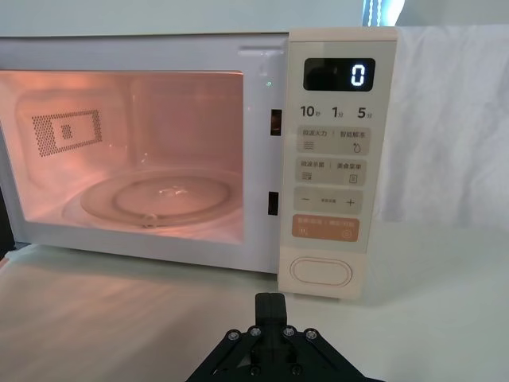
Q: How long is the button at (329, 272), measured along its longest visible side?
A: My estimate is 0.057 m.
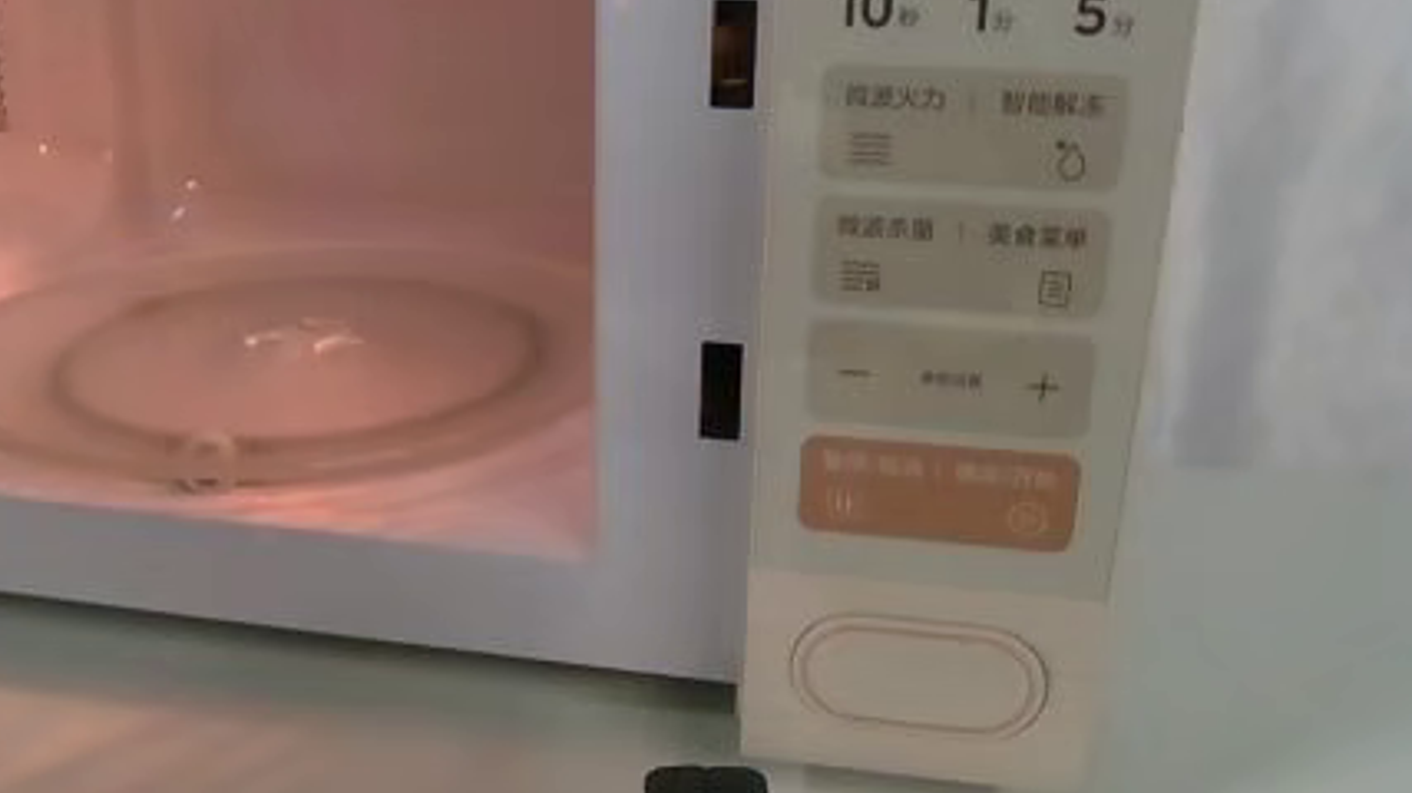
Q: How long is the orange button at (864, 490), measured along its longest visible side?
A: My estimate is 0.058 m.
